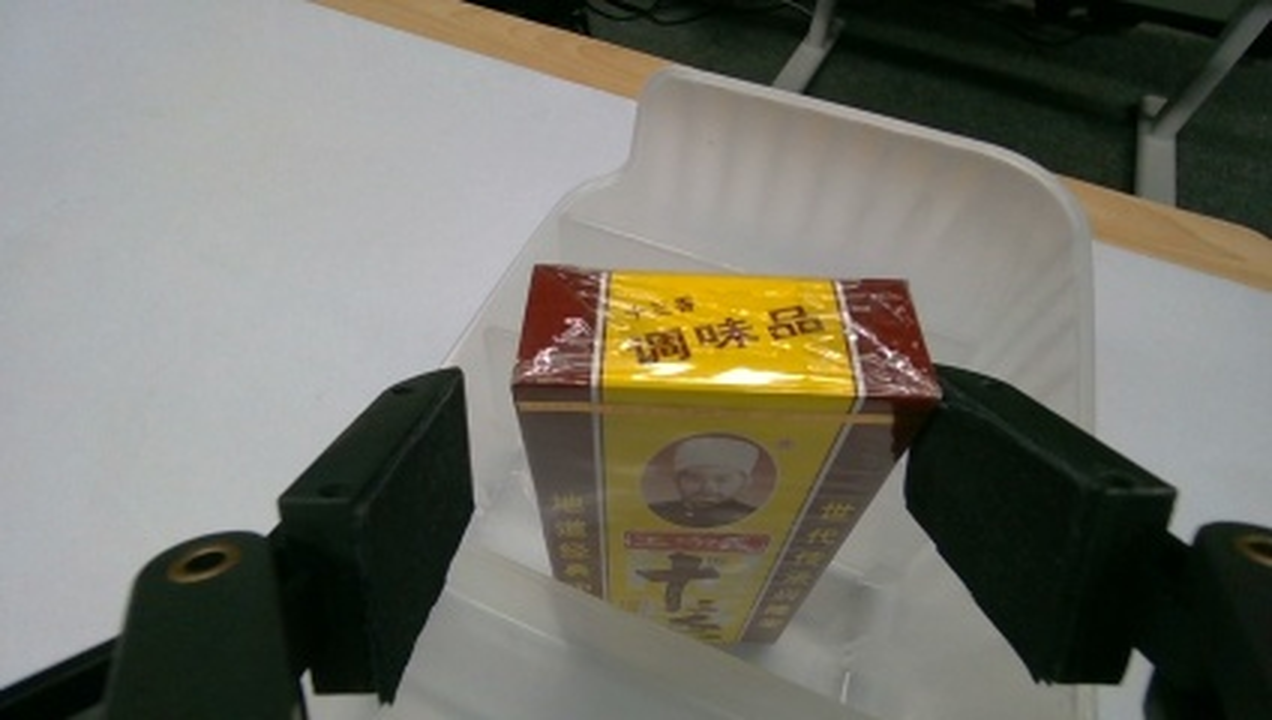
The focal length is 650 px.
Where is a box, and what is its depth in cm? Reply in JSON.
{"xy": [727, 397], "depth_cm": 9.7}
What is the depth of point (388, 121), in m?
0.322
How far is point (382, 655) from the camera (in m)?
0.069
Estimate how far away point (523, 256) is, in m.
0.186
